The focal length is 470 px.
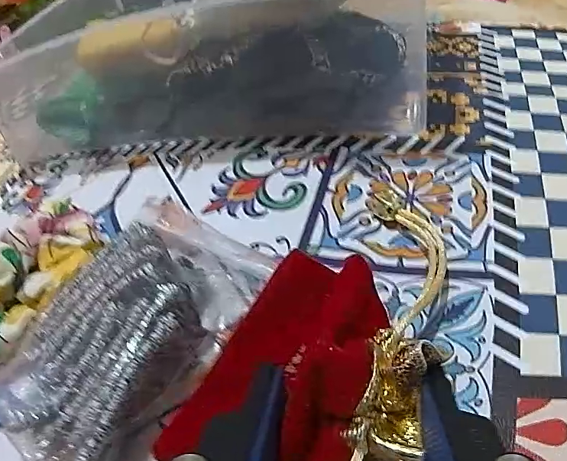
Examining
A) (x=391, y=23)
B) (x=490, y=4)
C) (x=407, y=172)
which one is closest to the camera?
(x=391, y=23)

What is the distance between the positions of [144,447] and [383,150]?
0.491 ft

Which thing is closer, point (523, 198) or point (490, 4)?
point (523, 198)

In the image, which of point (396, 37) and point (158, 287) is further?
point (396, 37)

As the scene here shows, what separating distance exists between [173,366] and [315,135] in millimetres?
124

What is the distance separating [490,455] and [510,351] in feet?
0.195

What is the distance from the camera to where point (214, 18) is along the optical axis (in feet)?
0.580

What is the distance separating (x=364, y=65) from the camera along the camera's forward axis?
17.9 centimetres

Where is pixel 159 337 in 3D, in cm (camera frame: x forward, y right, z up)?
(13.1, -3.6, -3.0)

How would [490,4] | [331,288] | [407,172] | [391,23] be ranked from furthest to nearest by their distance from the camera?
[490,4]
[407,172]
[391,23]
[331,288]

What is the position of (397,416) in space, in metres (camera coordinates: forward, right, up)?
(0.107, 0.027, -0.045)

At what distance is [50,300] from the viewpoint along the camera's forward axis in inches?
5.93

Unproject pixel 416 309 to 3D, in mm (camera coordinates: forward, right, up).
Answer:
(136, 39, -23)

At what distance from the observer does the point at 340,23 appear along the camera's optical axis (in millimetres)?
167

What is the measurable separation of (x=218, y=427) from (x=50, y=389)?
6.7cm

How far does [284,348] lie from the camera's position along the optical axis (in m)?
0.127

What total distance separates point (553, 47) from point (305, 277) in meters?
0.225

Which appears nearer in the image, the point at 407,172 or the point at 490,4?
the point at 407,172

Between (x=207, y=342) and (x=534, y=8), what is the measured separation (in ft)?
2.291

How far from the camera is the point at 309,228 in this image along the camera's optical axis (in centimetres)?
17.6

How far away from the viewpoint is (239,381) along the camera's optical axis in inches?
4.78

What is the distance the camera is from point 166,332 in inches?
5.23

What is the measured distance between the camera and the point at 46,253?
176 millimetres
